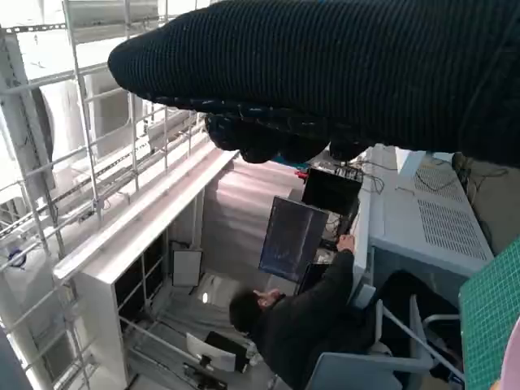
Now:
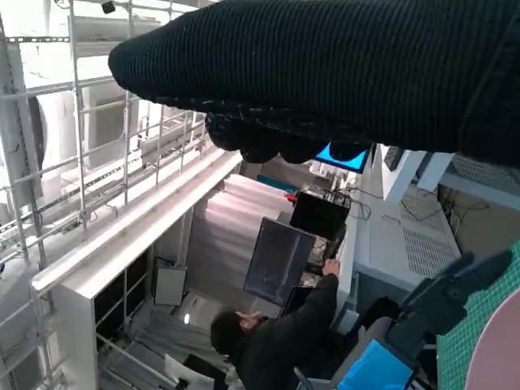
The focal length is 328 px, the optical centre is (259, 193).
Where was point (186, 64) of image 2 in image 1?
on the gripper
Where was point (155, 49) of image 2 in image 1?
on the gripper
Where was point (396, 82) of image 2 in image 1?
on the gripper
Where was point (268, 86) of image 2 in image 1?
on the gripper
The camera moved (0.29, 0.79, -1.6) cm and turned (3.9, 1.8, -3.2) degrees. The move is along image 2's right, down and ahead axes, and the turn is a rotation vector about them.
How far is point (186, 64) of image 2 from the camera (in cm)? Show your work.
Same point in image 1: it moves with the camera, so can't triangulate
Depth by eye ≈ 7.1 cm
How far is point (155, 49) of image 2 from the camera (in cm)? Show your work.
Same point in image 1: it moves with the camera, so can't triangulate
Depth by eye ≈ 7.4 cm
